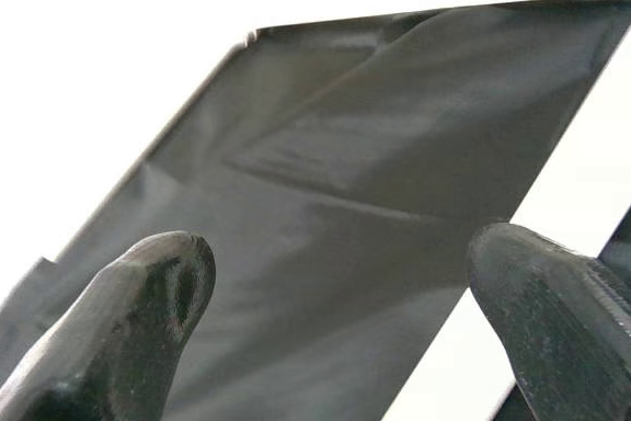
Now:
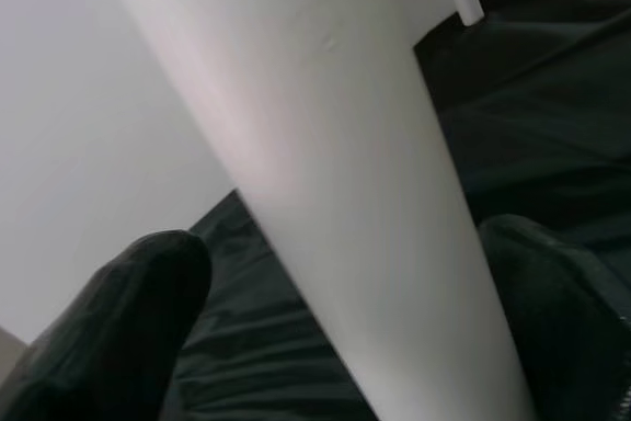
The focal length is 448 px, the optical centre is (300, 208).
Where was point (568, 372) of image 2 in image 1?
on the gripper
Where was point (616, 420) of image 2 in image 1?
on the gripper
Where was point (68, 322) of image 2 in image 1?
on the gripper
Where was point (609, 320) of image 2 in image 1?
on the gripper
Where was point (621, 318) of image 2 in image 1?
on the gripper
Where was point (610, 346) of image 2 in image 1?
on the gripper
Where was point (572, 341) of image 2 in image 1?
on the gripper
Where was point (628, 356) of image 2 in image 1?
on the gripper
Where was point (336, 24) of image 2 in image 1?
out of view
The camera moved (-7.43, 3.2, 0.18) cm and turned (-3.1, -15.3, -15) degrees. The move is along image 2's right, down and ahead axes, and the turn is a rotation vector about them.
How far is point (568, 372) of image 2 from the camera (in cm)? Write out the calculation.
Same point in image 1: it moves with the camera, so can't triangulate
Depth ≈ 6.7 cm
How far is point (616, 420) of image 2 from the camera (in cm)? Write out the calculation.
Same point in image 1: it moves with the camera, so can't triangulate
Depth ≈ 5.9 cm
